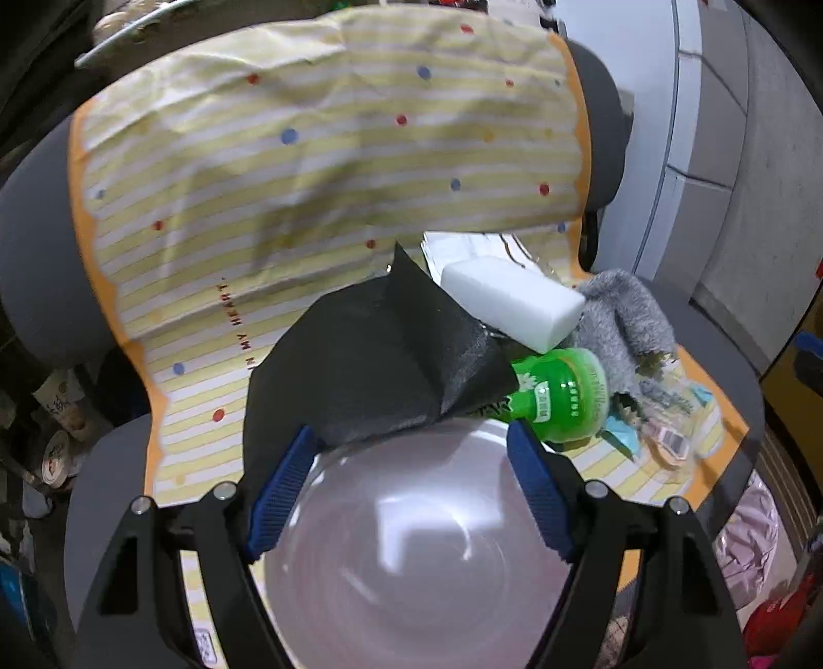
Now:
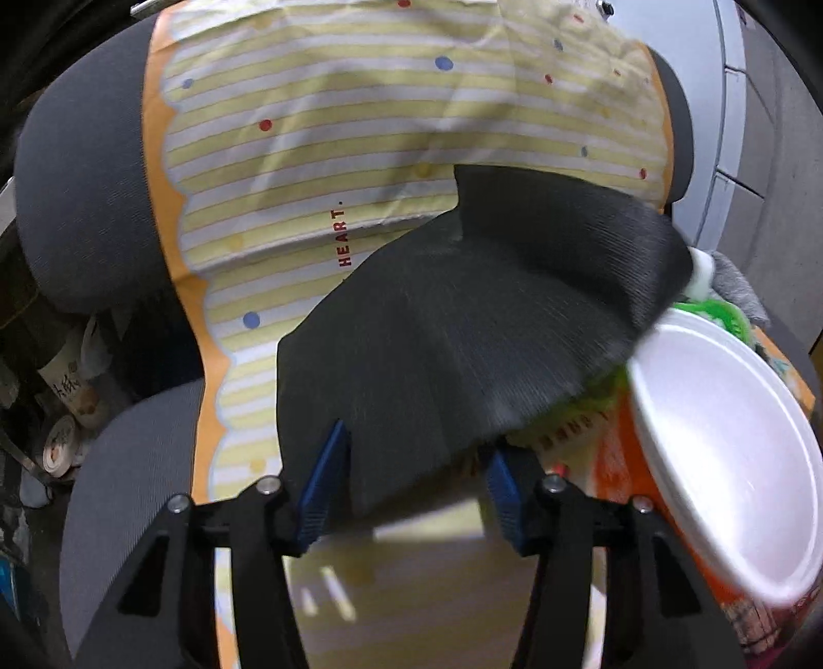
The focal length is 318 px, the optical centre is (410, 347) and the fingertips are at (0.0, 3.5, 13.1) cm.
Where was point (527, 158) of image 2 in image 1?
[381, 208]
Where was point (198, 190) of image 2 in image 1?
[124, 280]
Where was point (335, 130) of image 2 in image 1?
[208, 223]
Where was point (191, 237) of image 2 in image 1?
[126, 314]
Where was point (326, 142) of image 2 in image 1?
[203, 233]
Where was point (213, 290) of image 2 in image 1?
[148, 350]
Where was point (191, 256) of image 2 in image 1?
[129, 327]
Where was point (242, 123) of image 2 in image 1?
[143, 225]
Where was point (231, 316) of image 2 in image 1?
[164, 367]
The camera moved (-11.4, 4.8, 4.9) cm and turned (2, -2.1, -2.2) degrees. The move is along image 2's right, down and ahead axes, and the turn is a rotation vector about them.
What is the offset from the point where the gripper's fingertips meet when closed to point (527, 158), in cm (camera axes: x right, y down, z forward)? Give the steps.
Match in image 1: (381, 208)
Lens distortion: too large to triangulate
Depth by eye ~ 23.4 cm
Right of the camera ~ 10.5 cm
Down from the camera ~ -16.9 cm
From the fingertips = (right, down, depth) - fingertips = (10.5, -16.9, 23.4) - (0.0, 3.5, 13.1) = (10.5, -20.4, 10.3) cm
Between the fingers? no
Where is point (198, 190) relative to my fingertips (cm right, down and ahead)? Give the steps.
Match in image 1: (124, 280)
Lens distortion: too large to triangulate
Depth by eye ~ 17.5 cm
Right of the camera ~ -15.8 cm
Down from the camera ~ -11.7 cm
From the fingertips = (right, down, depth) - fingertips = (-15.8, -11.7, 17.5) - (0.0, 3.5, 13.1) = (-15.8, -15.2, 4.4) cm
Between the fingers? no
